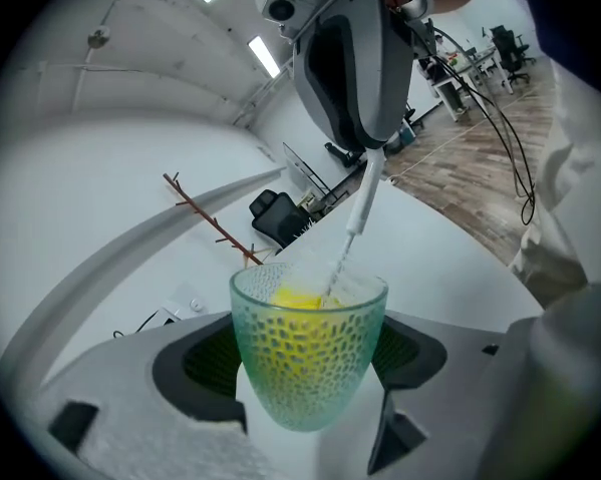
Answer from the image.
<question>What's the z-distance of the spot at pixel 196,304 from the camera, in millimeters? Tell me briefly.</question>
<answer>389 mm, roughly.</answer>
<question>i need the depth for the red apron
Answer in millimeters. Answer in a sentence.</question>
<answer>I don't see the red apron anywhere in the frame.</answer>
